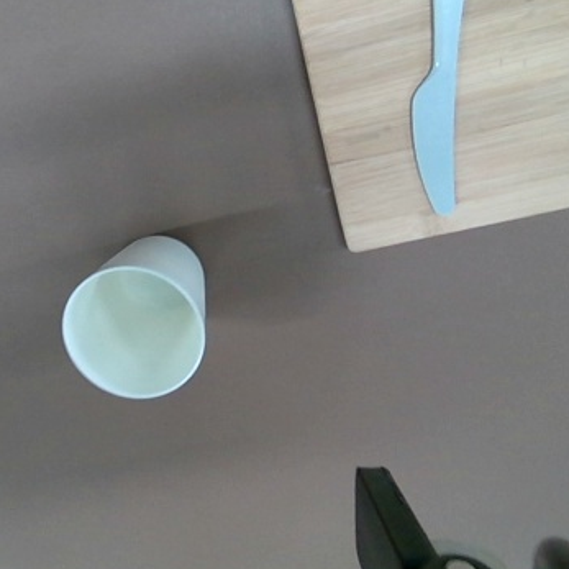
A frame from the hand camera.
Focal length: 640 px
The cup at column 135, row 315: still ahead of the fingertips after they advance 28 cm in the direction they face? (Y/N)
N.

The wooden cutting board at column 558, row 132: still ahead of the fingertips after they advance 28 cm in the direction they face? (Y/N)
N.

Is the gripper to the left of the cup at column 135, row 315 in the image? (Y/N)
N.

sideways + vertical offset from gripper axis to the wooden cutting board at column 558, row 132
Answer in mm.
201 mm to the right; 102 mm up.

